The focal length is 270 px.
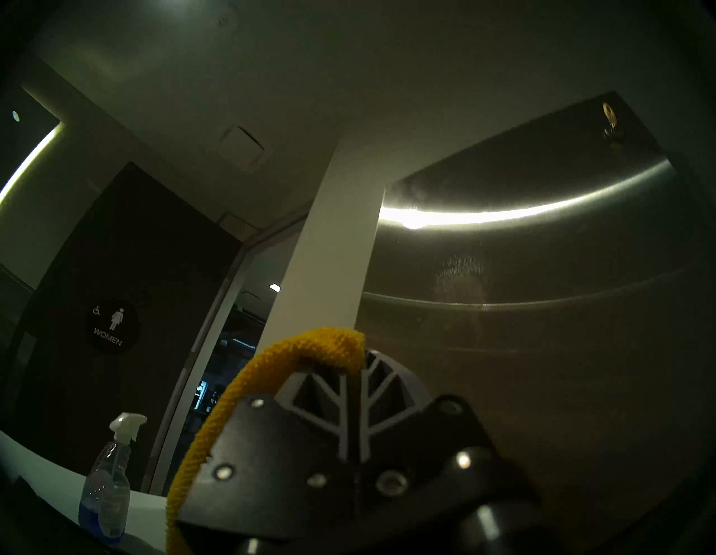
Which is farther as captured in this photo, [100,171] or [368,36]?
[100,171]

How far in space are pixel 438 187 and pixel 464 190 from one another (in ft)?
0.118

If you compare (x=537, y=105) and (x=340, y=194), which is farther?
(x=340, y=194)

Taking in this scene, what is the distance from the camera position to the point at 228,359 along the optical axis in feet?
13.786

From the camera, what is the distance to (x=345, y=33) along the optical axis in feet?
3.333

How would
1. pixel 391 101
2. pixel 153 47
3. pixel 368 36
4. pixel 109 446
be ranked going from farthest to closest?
pixel 153 47 → pixel 368 36 → pixel 391 101 → pixel 109 446

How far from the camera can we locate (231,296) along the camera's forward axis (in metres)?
1.859

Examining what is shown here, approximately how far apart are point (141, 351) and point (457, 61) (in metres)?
1.868

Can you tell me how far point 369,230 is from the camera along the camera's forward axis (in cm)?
43.1

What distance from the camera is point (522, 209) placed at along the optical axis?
0.212 metres

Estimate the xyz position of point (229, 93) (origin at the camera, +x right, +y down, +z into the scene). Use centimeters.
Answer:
(-67.3, -98.7, 134.2)

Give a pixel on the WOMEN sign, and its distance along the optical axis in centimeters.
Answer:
(112,327), 124.9 centimeters

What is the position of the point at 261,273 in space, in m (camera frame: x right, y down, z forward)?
(-1.065, -0.022, 3.104)

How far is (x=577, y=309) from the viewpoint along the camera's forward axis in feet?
0.490

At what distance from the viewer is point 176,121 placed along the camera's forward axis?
151.5 cm

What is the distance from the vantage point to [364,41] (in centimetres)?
103.0

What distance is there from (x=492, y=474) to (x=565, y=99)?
45.0 cm

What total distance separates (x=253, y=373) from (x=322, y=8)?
56.01 inches
